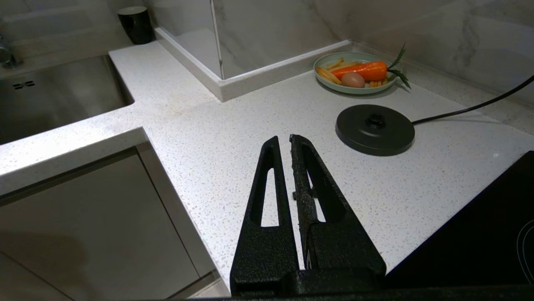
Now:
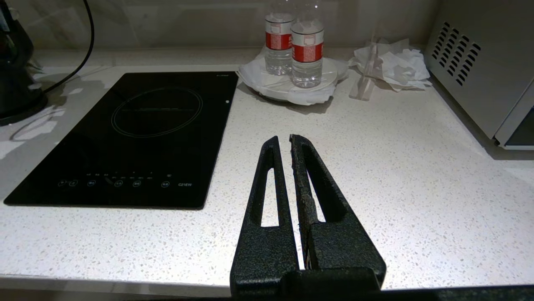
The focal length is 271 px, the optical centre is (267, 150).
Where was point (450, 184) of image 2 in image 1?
out of view
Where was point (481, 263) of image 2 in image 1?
out of view
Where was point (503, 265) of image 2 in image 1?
out of view
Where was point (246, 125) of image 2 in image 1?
[403, 162]
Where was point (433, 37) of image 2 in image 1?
out of view
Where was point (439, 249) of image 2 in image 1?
out of view
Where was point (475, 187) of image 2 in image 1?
out of view
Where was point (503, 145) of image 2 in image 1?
out of view
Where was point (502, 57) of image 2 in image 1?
out of view
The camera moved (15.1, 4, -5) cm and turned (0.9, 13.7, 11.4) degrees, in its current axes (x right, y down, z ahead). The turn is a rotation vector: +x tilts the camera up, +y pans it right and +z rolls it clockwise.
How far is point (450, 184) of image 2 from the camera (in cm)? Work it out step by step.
Match in image 1: out of view, so can't triangulate
Depth ≈ 39.5 cm
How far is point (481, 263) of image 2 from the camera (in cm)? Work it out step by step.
Match in image 1: out of view, so can't triangulate
Depth ≈ 30.9 cm
